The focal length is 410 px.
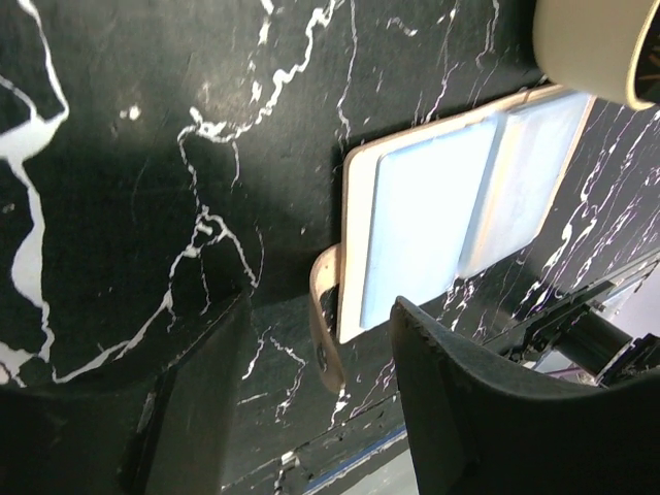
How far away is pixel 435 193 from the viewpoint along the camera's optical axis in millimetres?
168

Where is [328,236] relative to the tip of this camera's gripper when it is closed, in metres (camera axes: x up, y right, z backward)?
(0.024, 0.004, -0.008)

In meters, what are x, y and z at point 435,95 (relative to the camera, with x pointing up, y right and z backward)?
(0.057, 0.042, -0.149)

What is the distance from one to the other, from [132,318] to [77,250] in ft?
0.101

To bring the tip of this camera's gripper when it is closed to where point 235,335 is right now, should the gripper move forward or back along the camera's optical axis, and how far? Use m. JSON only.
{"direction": "back", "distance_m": 0.018}

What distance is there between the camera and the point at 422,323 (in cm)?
11.2

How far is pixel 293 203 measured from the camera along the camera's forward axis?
0.453 feet

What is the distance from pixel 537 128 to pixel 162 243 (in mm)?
167

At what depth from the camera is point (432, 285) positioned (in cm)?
21.1

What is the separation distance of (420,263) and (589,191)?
0.192 m

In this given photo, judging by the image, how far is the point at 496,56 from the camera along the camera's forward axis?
156mm

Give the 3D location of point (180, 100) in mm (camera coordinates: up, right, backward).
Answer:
(37, -35, -99)

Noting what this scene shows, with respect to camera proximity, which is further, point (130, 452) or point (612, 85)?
point (612, 85)

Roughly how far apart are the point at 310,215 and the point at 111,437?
0.101 meters

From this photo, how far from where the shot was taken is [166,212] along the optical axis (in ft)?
0.371

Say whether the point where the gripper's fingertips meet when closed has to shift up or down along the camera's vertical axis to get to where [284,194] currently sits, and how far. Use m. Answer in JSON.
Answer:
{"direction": "up", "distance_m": 0.037}

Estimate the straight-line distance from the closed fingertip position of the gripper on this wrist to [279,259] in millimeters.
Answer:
21

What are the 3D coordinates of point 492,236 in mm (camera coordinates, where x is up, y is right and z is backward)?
(7, 92, -217)

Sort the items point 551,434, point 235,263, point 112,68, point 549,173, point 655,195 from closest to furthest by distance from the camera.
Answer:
point 551,434, point 112,68, point 235,263, point 549,173, point 655,195

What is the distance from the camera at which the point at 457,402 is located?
2.96 inches

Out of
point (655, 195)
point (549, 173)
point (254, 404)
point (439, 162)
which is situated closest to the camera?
point (439, 162)

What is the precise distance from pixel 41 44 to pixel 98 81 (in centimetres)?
1.1

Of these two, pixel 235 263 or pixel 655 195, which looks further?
pixel 655 195

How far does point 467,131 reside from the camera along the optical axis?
0.521 feet

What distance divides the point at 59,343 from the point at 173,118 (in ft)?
0.241

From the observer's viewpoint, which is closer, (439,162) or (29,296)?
(29,296)

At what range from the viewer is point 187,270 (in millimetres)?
128
